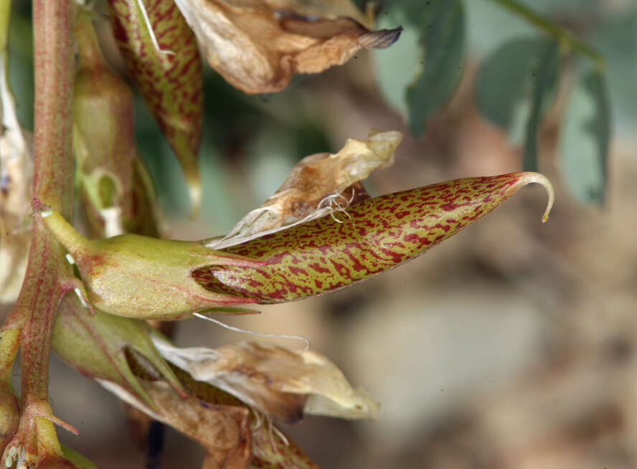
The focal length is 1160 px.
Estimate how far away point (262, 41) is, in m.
0.058
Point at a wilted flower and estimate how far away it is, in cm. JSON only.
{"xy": [273, 379], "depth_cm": 5.8}
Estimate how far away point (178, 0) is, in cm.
5.7
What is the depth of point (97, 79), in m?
0.061
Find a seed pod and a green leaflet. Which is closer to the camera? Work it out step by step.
Seed pod: at (361, 239), depth ≈ 5.1 cm
Green leaflet: at (586, 138), depth ≈ 8.1 cm
Depths: 5.1 < 8.1
Answer: seed pod
